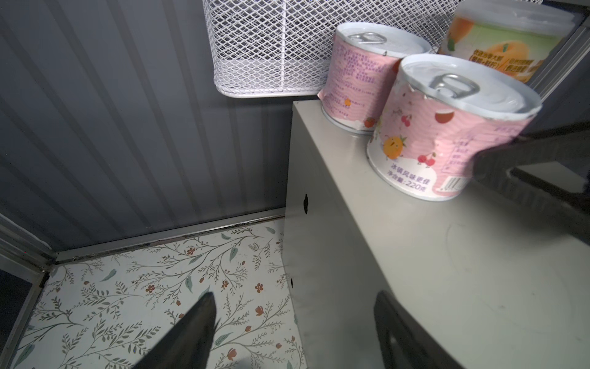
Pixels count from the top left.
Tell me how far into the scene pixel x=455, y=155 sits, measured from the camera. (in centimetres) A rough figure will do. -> approximately 12 cm
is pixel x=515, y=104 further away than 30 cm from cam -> no
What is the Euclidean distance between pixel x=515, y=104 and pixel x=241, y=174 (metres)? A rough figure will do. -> approximately 0.43 m
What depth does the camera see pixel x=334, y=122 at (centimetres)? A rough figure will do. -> approximately 19 cm
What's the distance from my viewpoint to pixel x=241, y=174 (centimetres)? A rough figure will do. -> approximately 47 cm
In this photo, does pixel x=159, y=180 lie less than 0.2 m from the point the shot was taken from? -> no
